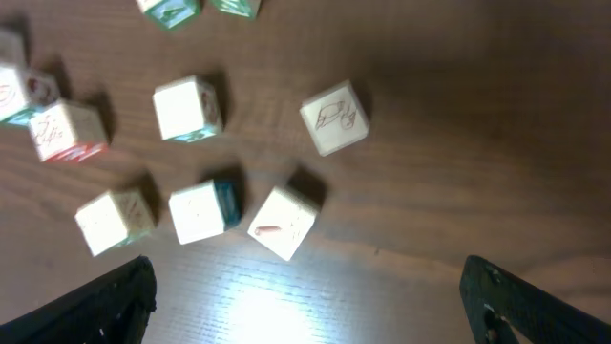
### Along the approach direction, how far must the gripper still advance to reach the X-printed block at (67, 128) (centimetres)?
12.0

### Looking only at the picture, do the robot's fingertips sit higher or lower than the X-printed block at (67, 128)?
Lower

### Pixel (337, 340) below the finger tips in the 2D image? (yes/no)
Yes

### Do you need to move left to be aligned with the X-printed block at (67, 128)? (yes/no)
Yes

